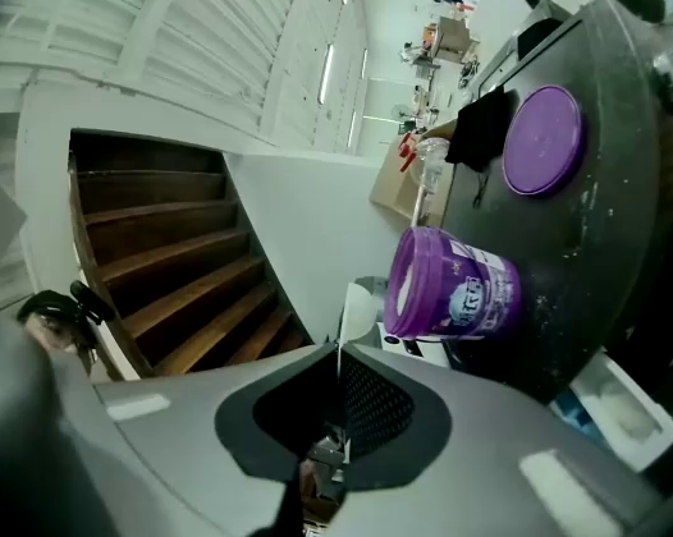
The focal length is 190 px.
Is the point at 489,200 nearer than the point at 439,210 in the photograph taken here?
Yes

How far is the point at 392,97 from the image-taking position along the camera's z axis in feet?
13.852

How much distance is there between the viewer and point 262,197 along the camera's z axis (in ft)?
5.040

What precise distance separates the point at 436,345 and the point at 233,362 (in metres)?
1.202

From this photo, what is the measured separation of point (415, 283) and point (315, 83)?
13.367 ft

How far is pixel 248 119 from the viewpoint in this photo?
1.674 m

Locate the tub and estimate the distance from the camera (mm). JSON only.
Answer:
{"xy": [457, 294], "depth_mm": 203}

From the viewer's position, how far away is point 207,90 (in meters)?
1.053

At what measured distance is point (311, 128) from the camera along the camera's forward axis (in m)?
3.085

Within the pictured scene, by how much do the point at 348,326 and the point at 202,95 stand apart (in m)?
2.039

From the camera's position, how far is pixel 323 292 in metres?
1.734

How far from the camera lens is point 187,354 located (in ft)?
2.821

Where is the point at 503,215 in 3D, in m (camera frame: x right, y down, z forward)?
(0.283, -0.084, 0.256)

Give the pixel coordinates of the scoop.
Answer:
[357, 310]

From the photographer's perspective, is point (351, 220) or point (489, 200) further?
point (351, 220)

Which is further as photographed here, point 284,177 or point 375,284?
point 284,177

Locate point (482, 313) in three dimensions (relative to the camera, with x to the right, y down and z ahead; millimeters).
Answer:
(180, 60, 203)

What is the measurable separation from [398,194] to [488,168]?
0.963m

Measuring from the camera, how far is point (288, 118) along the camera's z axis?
90.01 inches
